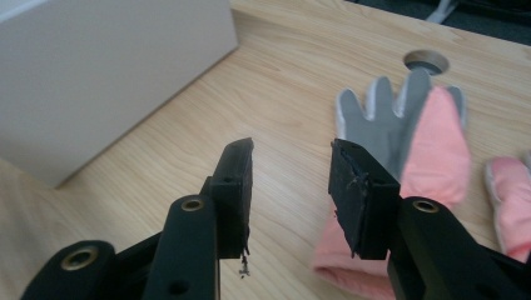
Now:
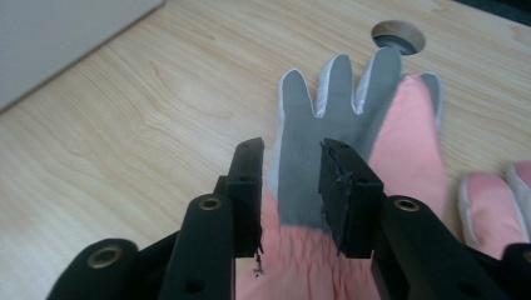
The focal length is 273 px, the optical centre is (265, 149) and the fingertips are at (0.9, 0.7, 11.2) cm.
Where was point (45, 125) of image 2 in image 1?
[165, 135]
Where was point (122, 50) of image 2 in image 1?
[211, 82]
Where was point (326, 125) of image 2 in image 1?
[376, 126]
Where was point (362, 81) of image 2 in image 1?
[400, 94]
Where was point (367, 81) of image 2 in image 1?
[404, 94]
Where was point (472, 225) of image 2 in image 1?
[496, 191]
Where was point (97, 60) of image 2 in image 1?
[194, 89]
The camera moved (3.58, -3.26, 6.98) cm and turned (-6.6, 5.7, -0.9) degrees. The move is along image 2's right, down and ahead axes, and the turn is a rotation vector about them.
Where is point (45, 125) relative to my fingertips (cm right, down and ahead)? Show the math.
Same point in image 1: (165, 135)
Lens distortion: small
Corrected for the turn = (165, 135) rotated by (6.6, -5.7, 0.9) degrees = (132, 100)
Parallax in x = 132 - 45 = 87 px
Pixels from centre = 132 - 265 = -133 px
Depth = (focal length · move right - pixels from centre · move ahead) / parallax = (273 · 3.58 - (-133) · 6.98) / 87 = (977.34 - (-928.34)) / 87 = 1905.68 / 87 = 21.9 cm
Right of the camera = (x - centre x) · depth / focal length = (45 - 265) · 21.9 / 273 = -17.6 cm
Down from the camera = (y - centre y) · depth / focal length = (125 - 149) · 21.9 / 273 = -1.9 cm
From the fingertips = (right, down, depth) - fingertips = (-17.6, -1.9, 21.9) - (0.9, 0.7, 11.2) = (-18.5, -2.6, 10.7) cm
Between the fingers? no
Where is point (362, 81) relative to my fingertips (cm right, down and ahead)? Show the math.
Same point in image 1: (400, 94)
Lens distortion: small
Corrected for the turn = (400, 94) rotated by (6.6, -5.7, 0.9) degrees = (372, 65)
Parallax in y = 65 - 81 = -16 px
Pixels from centre = 65 - 149 = -84 px
Depth = (focal length · move down - pixels from centre · move ahead) / parallax = (273 · (-3.26) - (-84) · 6.98) / (-16) = (-889.98 - (-586.32)) / (-16) = -303.66 / (-16) = 19.0 cm
Right of the camera = (x - centre x) · depth / focal length = (362 - 265) · 19.0 / 273 = 6.8 cm
Down from the camera = (y - centre y) · depth / focal length = (81 - 149) · 19.0 / 273 = -4.7 cm
From the fingertips = (right, down, depth) - fingertips = (6.8, -4.7, 19.0) - (0.9, 0.7, 11.2) = (5.9, -5.4, 7.8) cm
Between the fingers? no
